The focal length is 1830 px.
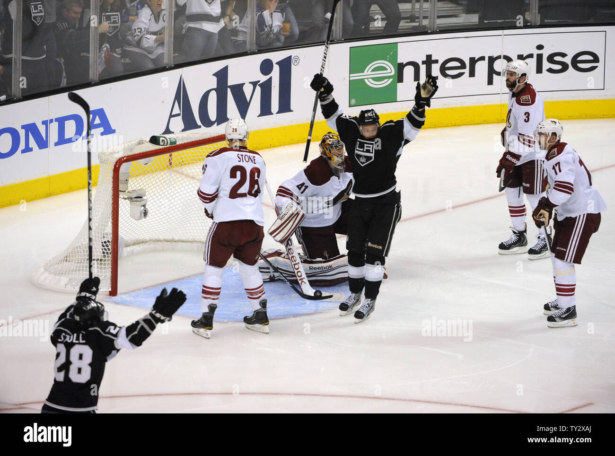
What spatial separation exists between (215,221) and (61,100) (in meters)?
5.76

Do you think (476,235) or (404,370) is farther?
(476,235)

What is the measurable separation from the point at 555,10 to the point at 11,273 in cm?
1000

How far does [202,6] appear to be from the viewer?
1787 cm

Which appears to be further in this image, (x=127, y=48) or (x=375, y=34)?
(x=375, y=34)

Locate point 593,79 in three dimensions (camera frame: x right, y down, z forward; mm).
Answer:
(3340, -1737, 21312)

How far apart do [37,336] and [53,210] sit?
5.25 meters

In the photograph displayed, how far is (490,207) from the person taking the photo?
1585 cm

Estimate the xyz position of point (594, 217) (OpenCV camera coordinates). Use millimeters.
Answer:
(1644, -58, 10437)

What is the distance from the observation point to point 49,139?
15.9 m

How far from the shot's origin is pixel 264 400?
884cm

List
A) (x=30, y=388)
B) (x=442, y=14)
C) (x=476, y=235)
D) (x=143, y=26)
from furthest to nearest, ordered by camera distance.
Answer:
1. (x=442, y=14)
2. (x=143, y=26)
3. (x=476, y=235)
4. (x=30, y=388)

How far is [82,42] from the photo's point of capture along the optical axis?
1612cm

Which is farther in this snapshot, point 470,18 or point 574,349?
point 470,18

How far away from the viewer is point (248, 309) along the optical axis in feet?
37.6

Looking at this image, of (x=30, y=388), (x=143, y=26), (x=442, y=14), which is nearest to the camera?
(x=30, y=388)

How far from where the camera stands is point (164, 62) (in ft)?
57.5

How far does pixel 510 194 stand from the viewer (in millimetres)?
13570

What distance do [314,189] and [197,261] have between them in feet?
5.11

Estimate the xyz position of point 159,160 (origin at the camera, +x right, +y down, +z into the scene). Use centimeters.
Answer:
(-109, -50, 1344)

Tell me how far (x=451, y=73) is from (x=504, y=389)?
1190cm

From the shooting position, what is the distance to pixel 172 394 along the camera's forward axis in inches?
352
